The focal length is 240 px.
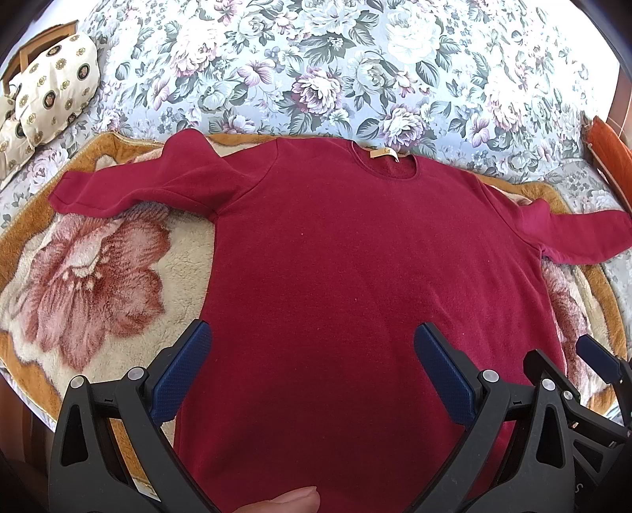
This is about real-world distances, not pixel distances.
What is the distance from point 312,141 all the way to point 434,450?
37.8cm

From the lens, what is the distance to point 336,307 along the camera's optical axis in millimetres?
168

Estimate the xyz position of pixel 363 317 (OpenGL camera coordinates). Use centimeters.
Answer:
(3.6, -4.1, -16.4)

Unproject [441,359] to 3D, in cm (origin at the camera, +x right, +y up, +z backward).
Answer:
(5.3, -4.2, -8.4)

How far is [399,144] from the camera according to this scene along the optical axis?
1.209 feet

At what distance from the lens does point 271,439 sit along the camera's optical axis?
11.2 centimetres

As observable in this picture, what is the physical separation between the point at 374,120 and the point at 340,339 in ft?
1.146

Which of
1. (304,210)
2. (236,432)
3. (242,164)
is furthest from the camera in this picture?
(242,164)

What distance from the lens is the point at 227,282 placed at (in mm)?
176

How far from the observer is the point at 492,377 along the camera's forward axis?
6.3cm

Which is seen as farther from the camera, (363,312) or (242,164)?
(242,164)

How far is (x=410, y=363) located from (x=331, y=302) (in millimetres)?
71

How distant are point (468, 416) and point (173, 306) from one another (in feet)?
0.636

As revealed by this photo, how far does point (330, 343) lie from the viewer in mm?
151

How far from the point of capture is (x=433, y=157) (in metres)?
0.375

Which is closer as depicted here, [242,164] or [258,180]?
[258,180]

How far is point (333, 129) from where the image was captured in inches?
14.24

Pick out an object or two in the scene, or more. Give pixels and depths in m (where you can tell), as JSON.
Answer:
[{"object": "dark red long-sleeved sweater", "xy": [355, 257], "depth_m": 0.198}, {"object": "floral sofa", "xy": [316, 71], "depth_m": 0.306}, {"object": "cream patterned cushion", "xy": [43, 95]}]
